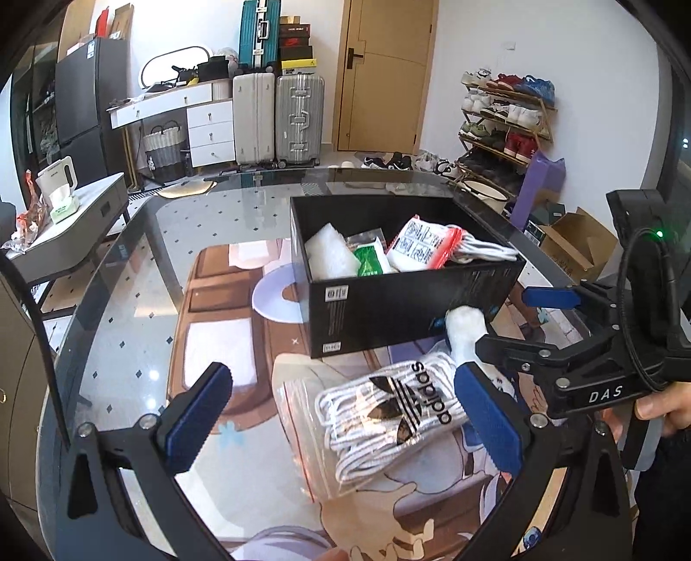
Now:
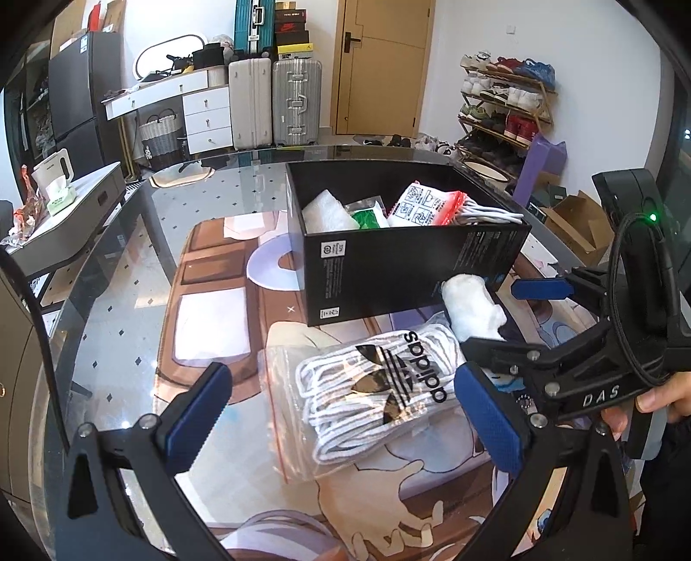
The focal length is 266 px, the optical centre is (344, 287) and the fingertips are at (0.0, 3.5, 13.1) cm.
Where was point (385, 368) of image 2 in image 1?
[396, 396]
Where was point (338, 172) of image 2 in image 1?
[340, 206]
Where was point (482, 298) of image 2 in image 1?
[480, 327]
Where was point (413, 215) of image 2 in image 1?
[412, 250]
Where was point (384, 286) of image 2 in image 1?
[383, 323]
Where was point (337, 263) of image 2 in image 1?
[340, 305]
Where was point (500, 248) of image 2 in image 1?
[495, 283]
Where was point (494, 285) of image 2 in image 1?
[489, 316]
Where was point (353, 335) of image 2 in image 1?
[355, 367]
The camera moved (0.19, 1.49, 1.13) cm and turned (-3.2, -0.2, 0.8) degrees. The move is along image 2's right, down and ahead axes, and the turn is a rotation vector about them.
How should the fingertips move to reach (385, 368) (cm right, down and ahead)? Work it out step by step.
Same point in image 1: (396, 396)
Lens distortion: too large to triangulate
Depth ≈ 13.3 cm
Right of the camera ≈ 2.1 cm
Down from the camera ≈ 4.2 cm
From the fingertips = (right, down, depth) − fingertips = (2.1, 4.2, 13.3) − (0.0, 3.5, 13.1) = (2.1, 0.7, 0.2) cm
Would the fingertips close on that exact spot? maybe
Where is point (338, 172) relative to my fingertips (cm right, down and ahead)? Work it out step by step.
Same point in image 1: (340, 206)
Lens distortion: too large to triangulate
Depth ≈ 22.4 cm
Right of the camera ≈ -0.6 cm
Down from the camera ≈ -10.4 cm
From the fingertips = (right, down, depth) − fingertips = (-0.6, -10.4, 22.4) − (0.0, 3.5, 13.1) = (-0.6, -13.9, 9.3) cm
Would the fingertips close on that exact spot? no
